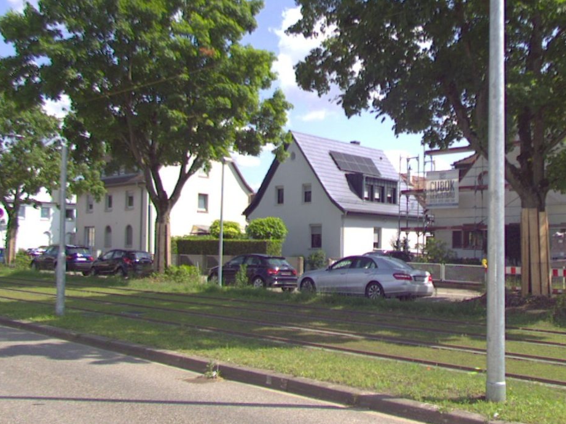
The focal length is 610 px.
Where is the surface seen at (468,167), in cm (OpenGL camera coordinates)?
(1030, 239, -3314)

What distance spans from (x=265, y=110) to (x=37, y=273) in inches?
555

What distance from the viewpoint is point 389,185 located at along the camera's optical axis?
139ft

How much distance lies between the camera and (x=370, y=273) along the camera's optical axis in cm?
1844

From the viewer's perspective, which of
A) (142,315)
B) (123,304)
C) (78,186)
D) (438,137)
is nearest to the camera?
(142,315)

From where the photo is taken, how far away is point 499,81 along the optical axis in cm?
580

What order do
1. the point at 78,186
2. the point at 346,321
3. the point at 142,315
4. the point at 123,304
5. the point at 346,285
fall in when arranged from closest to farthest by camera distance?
the point at 346,321 → the point at 142,315 → the point at 123,304 → the point at 346,285 → the point at 78,186

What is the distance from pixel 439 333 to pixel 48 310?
30.8 feet

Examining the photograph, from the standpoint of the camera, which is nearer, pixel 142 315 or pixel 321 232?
pixel 142 315

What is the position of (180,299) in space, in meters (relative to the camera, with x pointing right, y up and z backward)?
(-3.14, -2.67, -19.46)

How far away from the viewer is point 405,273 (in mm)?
17754

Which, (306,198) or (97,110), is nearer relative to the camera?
(97,110)

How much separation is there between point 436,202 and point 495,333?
67.8 feet

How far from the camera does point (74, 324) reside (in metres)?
11.8

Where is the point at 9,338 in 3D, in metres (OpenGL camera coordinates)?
(-4.59, -2.09, -10.82)

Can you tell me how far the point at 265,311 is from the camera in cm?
1555

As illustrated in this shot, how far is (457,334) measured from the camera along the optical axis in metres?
11.1

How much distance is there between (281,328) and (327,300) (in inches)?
211

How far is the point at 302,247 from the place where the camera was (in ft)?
131

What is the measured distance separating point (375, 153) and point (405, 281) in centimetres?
3048

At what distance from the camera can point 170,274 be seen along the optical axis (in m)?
26.7

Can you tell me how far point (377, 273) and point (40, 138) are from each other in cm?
3005

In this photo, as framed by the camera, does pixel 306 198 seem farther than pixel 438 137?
Yes
